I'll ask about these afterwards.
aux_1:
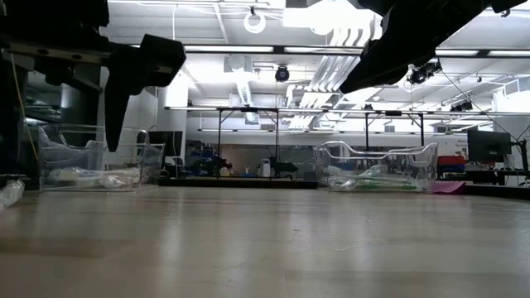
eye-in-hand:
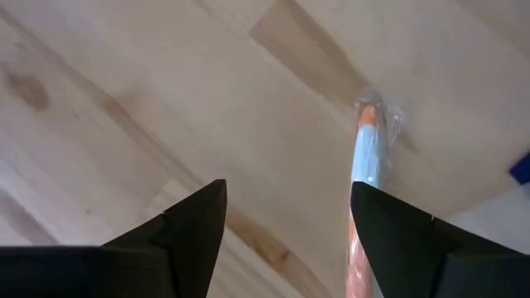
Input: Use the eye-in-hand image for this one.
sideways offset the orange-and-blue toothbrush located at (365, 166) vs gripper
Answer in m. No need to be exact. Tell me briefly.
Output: It comes to 0.04 m to the right.
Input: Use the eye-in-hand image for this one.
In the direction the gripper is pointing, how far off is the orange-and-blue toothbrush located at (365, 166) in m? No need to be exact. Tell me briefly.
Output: Approx. 0.03 m.
